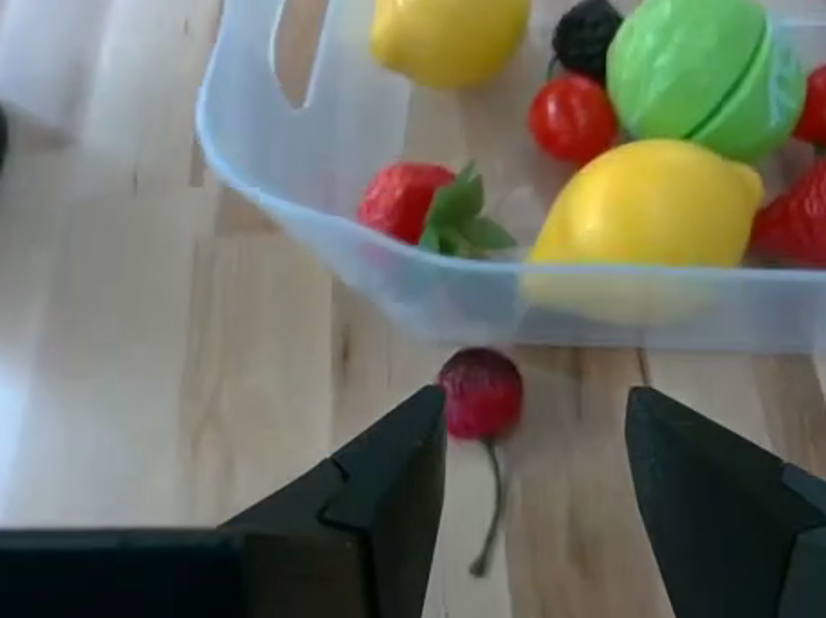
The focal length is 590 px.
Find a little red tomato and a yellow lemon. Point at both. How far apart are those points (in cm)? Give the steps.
Little red tomato: pixel (572, 119), depth ≈ 16.3 cm
Yellow lemon: pixel (448, 29), depth ≈ 16.4 cm
Offset across the image ≈ 4.3 cm
Depth offset = 16.4 - 16.3 = 0.1 cm
Straight-line distance = √(offset across the image² + depth offset²) = √(4.3² + 0.1²) = 4.3 cm
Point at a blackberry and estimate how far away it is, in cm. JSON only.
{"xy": [588, 24], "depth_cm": 17.7}
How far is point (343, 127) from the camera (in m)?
0.191
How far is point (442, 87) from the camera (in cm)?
17.7
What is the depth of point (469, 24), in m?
0.165
